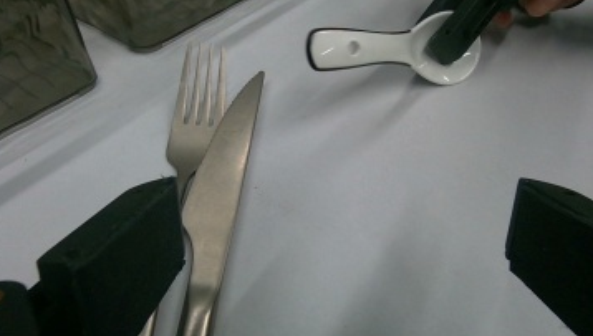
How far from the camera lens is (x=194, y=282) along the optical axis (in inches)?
4.95

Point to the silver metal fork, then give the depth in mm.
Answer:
(194,106), 179 mm

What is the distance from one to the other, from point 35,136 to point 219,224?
9.6 centimetres

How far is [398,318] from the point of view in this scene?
128mm

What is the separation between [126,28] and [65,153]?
7.9 cm

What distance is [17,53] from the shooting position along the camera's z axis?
5.90 inches

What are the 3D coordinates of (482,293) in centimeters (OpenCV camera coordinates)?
(7.3, 4.9, 13.7)

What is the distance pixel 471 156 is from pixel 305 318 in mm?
121

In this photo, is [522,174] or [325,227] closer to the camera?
[325,227]

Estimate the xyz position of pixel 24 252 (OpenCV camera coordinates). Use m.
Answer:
(-0.097, 0.030, 0.131)

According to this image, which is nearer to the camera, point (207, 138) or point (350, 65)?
point (207, 138)

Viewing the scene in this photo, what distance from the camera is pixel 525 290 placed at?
0.139 meters

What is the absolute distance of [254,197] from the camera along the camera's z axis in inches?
6.10

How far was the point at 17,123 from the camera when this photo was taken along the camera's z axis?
164mm

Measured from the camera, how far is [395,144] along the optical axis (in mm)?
183

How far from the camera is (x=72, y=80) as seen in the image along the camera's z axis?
17.5 centimetres

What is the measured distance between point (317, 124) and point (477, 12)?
0.113m

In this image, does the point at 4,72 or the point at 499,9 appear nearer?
the point at 4,72
